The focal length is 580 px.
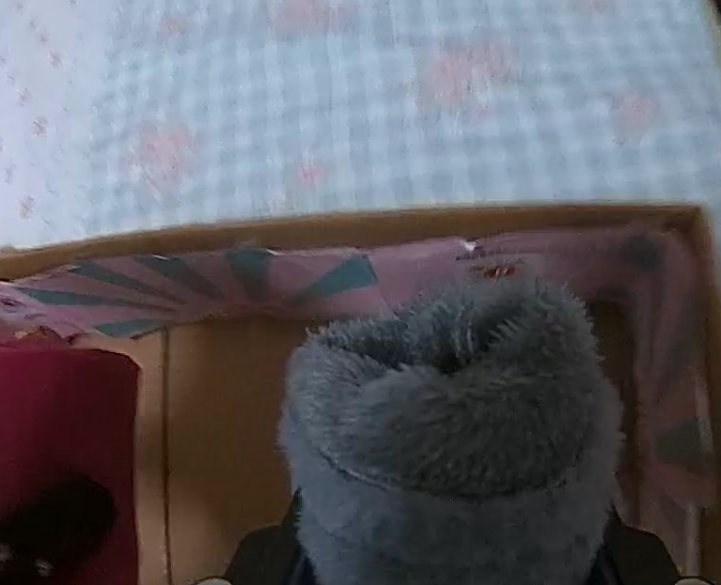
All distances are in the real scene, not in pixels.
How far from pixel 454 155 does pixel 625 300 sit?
0.336ft

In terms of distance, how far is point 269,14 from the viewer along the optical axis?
0.307m

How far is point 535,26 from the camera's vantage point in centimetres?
26.3

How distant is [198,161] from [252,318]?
0.099 meters

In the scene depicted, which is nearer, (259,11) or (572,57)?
(572,57)

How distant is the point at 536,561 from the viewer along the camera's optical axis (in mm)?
72

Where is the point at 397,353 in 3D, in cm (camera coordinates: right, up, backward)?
(0.5, -0.9, -8.5)

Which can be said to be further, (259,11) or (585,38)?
(259,11)

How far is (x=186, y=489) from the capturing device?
0.806 ft

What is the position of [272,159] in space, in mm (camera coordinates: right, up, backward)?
(-44, 65, -278)

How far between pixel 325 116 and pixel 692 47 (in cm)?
18.9

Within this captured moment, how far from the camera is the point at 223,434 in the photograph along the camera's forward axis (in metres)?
0.246

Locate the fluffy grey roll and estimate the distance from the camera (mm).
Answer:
[446, 465], 70 mm

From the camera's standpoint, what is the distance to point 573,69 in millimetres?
251

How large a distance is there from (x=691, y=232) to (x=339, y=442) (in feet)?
0.361

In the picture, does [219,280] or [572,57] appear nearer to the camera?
[219,280]

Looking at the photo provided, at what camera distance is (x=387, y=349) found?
0.086 meters

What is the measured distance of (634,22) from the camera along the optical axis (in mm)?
251
